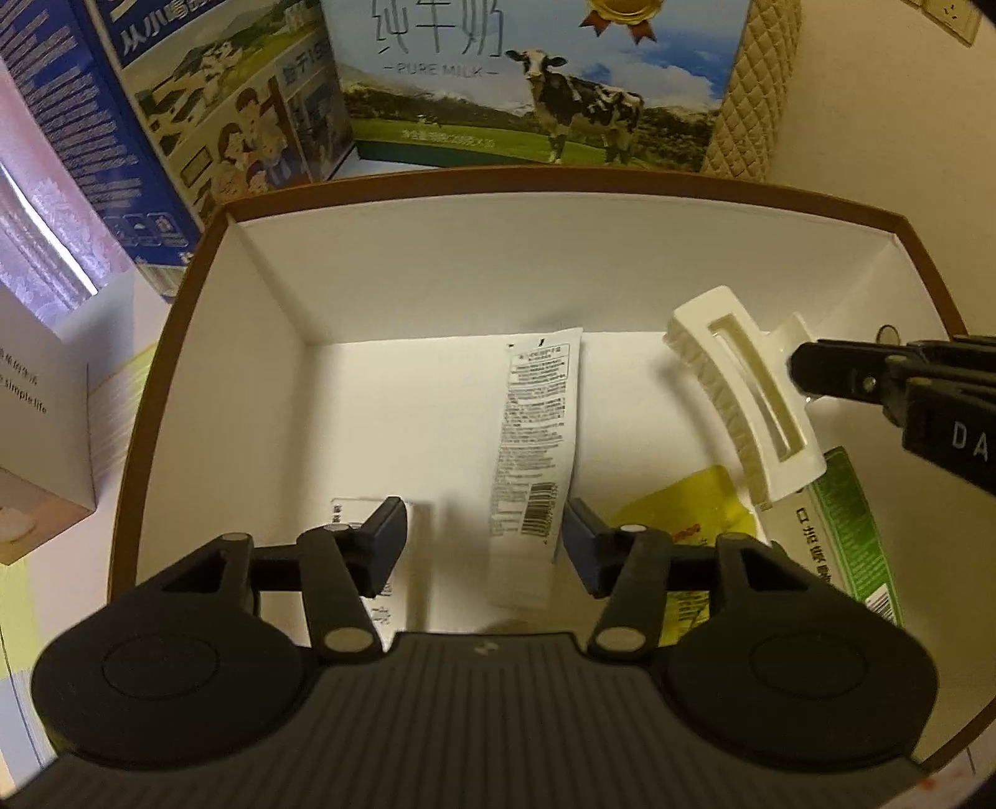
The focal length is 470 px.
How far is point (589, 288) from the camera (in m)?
0.224
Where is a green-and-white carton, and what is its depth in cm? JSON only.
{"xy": [847, 529], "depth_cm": 15.1}
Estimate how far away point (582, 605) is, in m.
0.197
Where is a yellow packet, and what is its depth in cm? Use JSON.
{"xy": [685, 517], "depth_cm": 19.8}
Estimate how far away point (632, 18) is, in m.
0.188
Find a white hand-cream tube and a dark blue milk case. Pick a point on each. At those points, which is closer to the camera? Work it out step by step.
White hand-cream tube: at (536, 461), depth: about 23.0 cm
Dark blue milk case: at (156, 125), depth: about 15.4 cm
Compare the depths: 15.4 < 23.0
Answer: dark blue milk case
